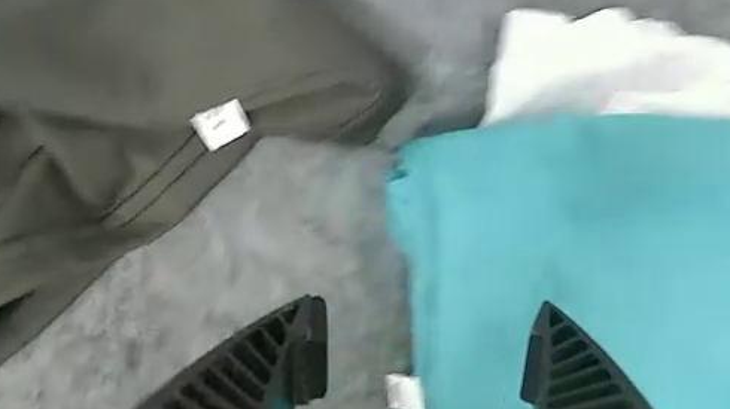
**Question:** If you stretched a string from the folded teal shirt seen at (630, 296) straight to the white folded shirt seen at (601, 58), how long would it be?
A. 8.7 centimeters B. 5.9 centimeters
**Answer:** A.

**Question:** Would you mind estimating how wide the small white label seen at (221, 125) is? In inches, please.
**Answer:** 0.7 inches

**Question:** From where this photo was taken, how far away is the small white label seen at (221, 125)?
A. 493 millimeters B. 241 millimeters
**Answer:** B.

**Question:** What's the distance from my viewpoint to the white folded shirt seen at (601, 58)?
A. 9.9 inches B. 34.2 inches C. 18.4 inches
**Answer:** A.

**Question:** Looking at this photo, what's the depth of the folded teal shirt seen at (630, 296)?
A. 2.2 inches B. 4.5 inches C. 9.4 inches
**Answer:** C.

